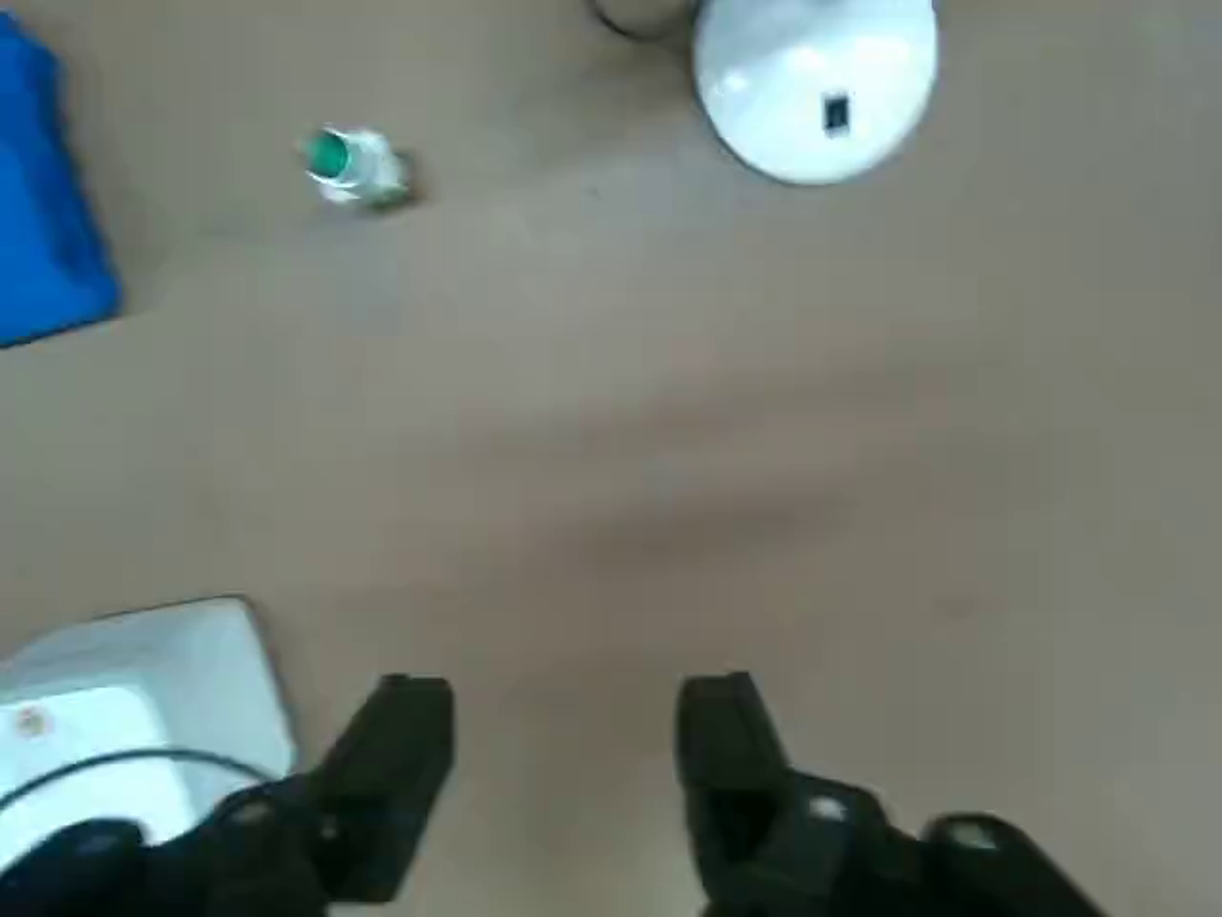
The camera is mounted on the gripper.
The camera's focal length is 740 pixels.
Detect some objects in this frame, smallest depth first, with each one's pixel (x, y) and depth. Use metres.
1. small bottle with green cap: [359, 167], 0.388 m
2. white round lamp base: [806, 92], 0.429 m
3. blue cloth: [56, 274], 0.439 m
4. white plastic box: [195, 675], 0.444 m

